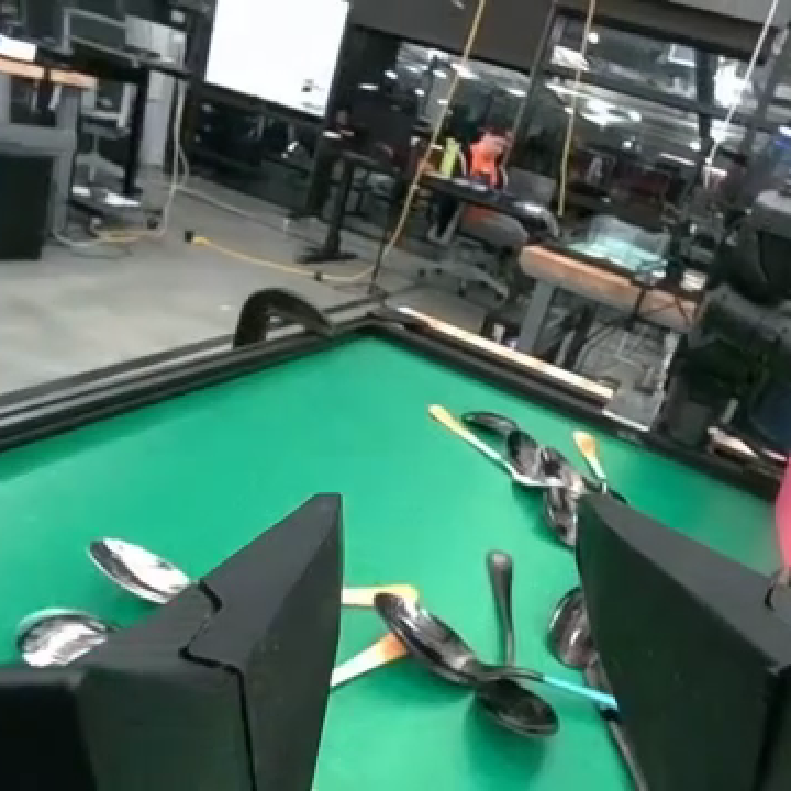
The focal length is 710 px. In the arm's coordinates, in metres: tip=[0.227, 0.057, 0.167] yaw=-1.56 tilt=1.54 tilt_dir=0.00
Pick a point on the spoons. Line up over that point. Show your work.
Spoons: pixel (499, 662)
Going straight down, the gripper lands: below the image
Gap right in the image ≈ 0.095 m
Gap up in the image ≈ 0.192 m
Image right, in the arm's axes = (cos(yaw), sin(yaw)) = (cos(-1.56), sin(-1.56)) = (0.011, -1.000)
Image up, in the arm's axes = (-sin(yaw), cos(yaw)) = (1.000, 0.011)
Move = gap right * image right + gap up * image up = 0.095 * (0.011, -1.000) + 0.192 * (1.000, 0.011) = (0.193, -0.093) m
Target = tip + move = (0.227, 0.057) + (0.193, -0.093) = (0.420, -0.036) m
Length of the move = sqrt(0.193^2 + (-0.093)^2) = 0.214 m
Lined up already (within 0.02 m)? 0.214 >= 0.02, so no
